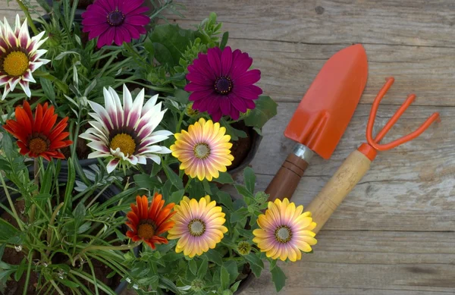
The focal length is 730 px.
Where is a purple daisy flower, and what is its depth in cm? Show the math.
Position in the image: (223, 83)
Edge pixels: (188, 73), (260, 94)
Size in the image = √((260 − 188)² + (94 − 73)²) = 75 px
True size ≈ 6.8 cm
Distance = focal length × true size / size in the image = 730 × 6.8 / 75 = 66.2 cm
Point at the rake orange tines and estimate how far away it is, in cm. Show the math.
Position in the image: (390, 123)
Edge pixels: (364, 154), (415, 95)
Size in the image = √((415 − 364)² + (154 − 95)²) = 78 px
True size ≈ 9.0 cm
Distance = focal length × true size / size in the image = 730 × 9.0 / 78 = 84.2 cm
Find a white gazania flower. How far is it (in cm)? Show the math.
Position in the image: (126, 130)
Edge pixels: (90, 124), (171, 134)
Size in the image = √((171 − 90)² + (134 − 124)²) = 82 px
True size ≈ 7.0 cm
Distance = focal length × true size / size in the image = 730 × 7.0 / 82 = 62.3 cm
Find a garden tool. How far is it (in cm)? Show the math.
Position in the image: (321, 115)
Edge pixels: (274, 199), (361, 45)
Size in the image = √((361 − 274)² + (199 − 45)²) = 177 px
True size ≈ 20.6 cm
Distance = focal length × true size / size in the image = 730 × 20.6 / 177 = 85.0 cm
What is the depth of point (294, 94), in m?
0.883
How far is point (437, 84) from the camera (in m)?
0.901
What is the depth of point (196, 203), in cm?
65.3
